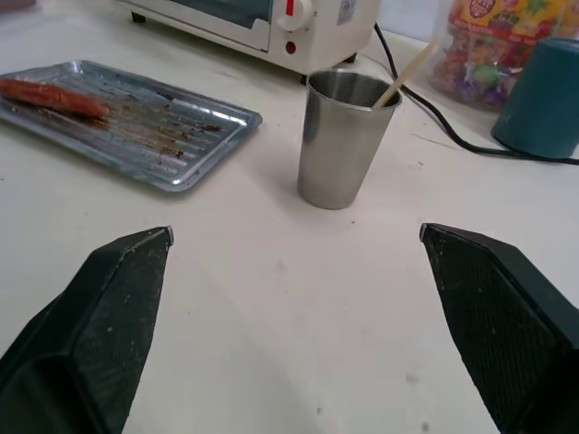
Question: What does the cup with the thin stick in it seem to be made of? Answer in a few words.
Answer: Shiny metal, probably stainless steel.

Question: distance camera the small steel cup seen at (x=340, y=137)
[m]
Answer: roughly 0.236 m

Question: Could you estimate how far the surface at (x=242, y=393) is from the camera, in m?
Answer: roughly 0.167 m

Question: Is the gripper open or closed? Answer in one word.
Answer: Open

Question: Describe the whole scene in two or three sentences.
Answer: A pale tabletop holds several kitchen items, including a tray with a reddish sausage-like item on it, a tapered cup with a thin stick in it, and part of a toaster oven. A teal cylindrical object and a clear container of colourful wrapped items stand at the back right, with a black cord nearby. Two dark gripper fingers reach in from the bottom corners.

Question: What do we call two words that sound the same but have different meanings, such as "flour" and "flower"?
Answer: They are called homophones.

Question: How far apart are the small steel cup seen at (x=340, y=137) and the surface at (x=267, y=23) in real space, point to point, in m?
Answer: roughly 0.258 m

